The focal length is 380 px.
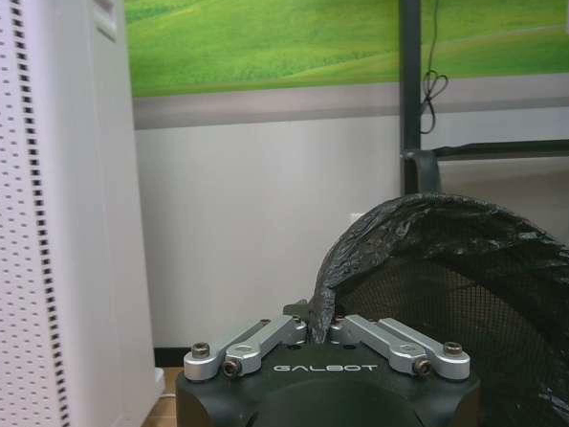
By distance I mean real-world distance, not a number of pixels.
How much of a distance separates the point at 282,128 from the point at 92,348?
68.2cm

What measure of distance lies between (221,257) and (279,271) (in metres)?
0.170

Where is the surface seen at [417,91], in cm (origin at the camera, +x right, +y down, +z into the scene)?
(29.9, -27.4, 84.6)

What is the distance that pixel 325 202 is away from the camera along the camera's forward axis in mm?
1031

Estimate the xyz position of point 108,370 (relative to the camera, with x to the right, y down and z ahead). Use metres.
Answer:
(-0.301, 0.268, 0.639)

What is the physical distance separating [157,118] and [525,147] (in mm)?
882

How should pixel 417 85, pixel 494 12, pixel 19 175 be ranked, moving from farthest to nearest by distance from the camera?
1. pixel 494 12
2. pixel 417 85
3. pixel 19 175

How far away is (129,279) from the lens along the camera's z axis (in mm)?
737

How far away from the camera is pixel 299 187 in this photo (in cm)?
103.3

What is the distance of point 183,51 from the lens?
3.345 feet

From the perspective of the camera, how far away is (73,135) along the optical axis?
570 mm

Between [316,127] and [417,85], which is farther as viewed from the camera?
[316,127]

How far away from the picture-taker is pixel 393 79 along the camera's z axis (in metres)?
0.986

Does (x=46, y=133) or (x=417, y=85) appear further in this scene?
(x=417, y=85)

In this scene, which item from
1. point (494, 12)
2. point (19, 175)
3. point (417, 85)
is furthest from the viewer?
point (494, 12)

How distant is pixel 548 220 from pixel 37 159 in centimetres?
115.6

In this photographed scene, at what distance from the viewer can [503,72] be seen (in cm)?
96.5

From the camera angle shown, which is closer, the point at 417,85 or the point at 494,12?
the point at 417,85

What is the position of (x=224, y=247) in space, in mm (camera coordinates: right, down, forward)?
(-170, 97, 1067)

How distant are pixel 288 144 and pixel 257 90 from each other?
0.534 feet

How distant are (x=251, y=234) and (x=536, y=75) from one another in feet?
2.804

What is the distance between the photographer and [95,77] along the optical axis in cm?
64.2

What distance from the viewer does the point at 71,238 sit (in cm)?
56.0
